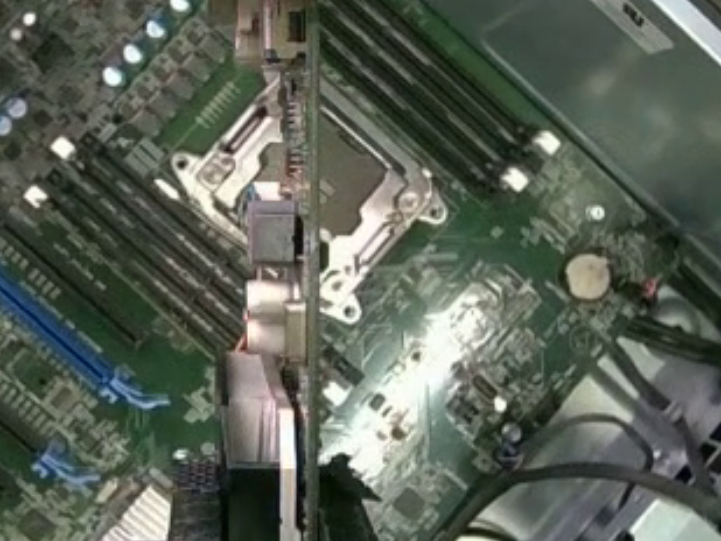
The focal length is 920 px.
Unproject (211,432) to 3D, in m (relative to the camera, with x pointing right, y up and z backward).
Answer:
(-0.063, -0.068, -0.385)

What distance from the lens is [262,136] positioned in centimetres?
37.8

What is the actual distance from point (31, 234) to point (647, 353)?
0.28m

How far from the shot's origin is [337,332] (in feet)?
1.29

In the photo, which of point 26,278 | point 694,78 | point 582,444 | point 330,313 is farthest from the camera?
point 582,444

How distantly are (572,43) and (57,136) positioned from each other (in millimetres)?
203

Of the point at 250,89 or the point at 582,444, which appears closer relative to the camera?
the point at 250,89

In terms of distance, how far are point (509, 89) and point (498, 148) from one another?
26 mm

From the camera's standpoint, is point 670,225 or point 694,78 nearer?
point 694,78

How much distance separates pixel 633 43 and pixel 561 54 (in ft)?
0.17

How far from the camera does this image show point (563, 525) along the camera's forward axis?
428 mm

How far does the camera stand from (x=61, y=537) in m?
0.38

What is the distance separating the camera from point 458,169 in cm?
39.8

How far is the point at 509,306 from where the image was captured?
0.41 meters

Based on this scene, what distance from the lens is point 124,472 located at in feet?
1.25

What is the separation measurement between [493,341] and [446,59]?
4.79 inches

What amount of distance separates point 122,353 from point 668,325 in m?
0.24

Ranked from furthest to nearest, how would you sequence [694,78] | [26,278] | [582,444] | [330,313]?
[582,444], [330,313], [26,278], [694,78]

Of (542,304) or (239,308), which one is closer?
(239,308)

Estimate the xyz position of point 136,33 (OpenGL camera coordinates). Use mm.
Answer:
(-93, 99, -369)

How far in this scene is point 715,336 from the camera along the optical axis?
1.461 feet

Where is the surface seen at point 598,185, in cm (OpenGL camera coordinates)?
(10.1, 3.7, -41.3)

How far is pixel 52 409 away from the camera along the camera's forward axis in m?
0.37
